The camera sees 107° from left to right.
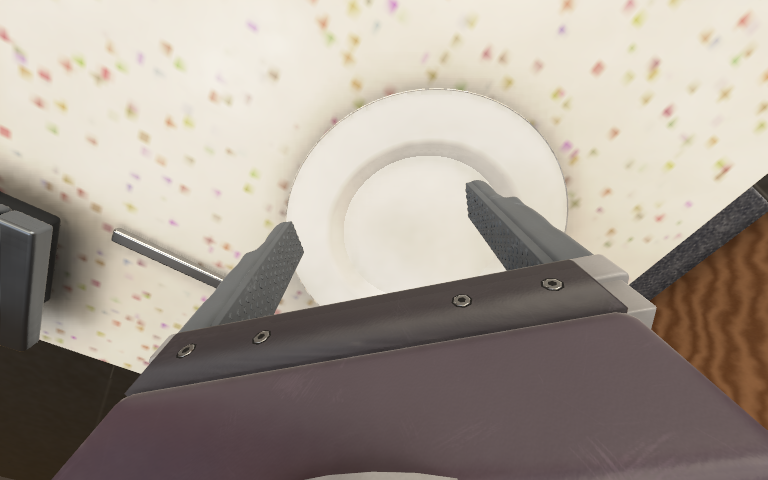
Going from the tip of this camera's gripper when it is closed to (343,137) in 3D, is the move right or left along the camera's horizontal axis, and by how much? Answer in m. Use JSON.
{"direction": "left", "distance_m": 0.030}

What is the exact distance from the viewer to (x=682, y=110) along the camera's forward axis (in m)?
0.24

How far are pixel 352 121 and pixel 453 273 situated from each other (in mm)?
182

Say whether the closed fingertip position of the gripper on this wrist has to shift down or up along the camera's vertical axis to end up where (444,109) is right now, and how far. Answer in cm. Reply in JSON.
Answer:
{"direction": "up", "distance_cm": 8.6}

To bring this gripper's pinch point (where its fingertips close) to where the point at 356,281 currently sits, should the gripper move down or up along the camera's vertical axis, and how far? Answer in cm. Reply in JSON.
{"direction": "down", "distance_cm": 5.7}

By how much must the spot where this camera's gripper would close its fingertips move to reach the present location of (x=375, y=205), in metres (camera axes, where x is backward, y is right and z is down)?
(-0.086, -0.006, -0.019)

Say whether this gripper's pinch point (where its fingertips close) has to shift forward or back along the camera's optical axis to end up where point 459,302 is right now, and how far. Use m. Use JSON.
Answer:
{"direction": "back", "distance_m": 0.118}

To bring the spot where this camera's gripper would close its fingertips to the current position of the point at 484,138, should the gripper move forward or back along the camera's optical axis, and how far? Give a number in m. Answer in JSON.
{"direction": "forward", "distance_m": 0.046}

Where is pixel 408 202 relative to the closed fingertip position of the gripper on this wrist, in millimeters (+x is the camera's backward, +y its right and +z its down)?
(-85, 25, -22)

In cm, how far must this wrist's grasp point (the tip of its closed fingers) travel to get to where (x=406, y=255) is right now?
11.8

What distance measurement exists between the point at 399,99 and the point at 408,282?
7.10 inches

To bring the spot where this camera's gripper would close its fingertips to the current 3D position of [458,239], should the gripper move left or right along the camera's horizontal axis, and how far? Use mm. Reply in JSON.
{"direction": "right", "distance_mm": 77}

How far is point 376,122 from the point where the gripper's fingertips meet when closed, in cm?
8.7

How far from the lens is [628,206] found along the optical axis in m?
0.28

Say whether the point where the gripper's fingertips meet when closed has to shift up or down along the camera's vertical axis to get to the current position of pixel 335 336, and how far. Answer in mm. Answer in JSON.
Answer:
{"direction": "down", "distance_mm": 36}

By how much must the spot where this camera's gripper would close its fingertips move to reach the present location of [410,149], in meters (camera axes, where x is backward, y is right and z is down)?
(-0.056, 0.024, -0.062)

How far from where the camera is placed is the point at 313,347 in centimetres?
6.5

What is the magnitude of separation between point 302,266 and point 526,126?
23.1 cm

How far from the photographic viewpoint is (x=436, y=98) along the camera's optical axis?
0.21m

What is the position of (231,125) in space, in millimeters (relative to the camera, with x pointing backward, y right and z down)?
(-243, -129, -97)
